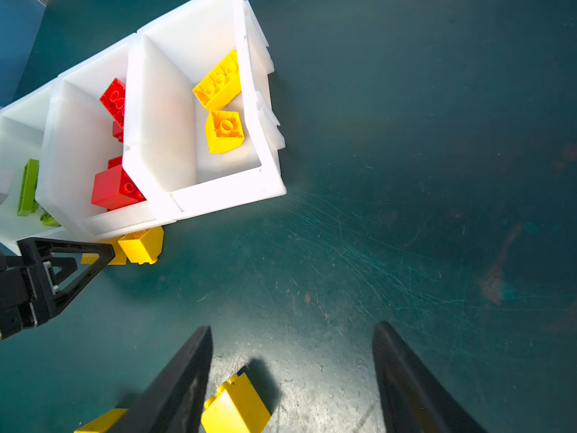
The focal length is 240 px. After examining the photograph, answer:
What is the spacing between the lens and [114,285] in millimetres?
290

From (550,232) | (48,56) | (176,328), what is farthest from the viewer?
(48,56)

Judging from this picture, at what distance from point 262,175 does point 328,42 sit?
16.3 centimetres

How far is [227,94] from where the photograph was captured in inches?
10.20

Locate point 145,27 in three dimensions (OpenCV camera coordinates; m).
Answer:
(-0.145, -0.178, 0.230)

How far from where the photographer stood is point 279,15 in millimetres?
278

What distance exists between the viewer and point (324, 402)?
20.2 centimetres

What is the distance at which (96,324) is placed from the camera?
0.289 meters

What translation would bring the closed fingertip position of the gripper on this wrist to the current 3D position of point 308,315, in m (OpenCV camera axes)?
(0.021, 0.035, 0.119)

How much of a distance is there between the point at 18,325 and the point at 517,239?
37.0 centimetres

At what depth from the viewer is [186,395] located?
0.251 ft

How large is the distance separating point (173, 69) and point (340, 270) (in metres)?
0.269

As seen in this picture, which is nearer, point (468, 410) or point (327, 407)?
point (468, 410)

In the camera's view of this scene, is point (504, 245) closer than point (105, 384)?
Yes

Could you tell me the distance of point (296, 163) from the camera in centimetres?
24.2

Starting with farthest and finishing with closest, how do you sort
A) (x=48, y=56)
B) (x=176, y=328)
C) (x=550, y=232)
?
(x=48, y=56)
(x=176, y=328)
(x=550, y=232)

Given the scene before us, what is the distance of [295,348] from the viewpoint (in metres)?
0.215

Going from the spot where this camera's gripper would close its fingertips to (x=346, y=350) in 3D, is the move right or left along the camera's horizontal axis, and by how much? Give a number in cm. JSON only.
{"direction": "right", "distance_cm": 5.0}

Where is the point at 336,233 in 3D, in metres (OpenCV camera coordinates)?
(0.043, 0.013, 0.219)

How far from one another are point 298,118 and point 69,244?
24.3cm

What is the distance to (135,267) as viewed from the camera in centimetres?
28.5

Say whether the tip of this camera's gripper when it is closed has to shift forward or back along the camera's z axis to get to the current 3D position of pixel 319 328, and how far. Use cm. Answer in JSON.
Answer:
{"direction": "forward", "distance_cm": 11.4}

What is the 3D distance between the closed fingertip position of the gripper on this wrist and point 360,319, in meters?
0.126

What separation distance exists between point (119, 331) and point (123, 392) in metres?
0.057

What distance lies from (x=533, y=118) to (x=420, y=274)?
141 mm

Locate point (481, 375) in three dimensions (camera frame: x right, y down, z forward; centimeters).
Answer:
(13.1, 10.1, 17.5)

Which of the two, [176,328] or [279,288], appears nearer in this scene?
[279,288]
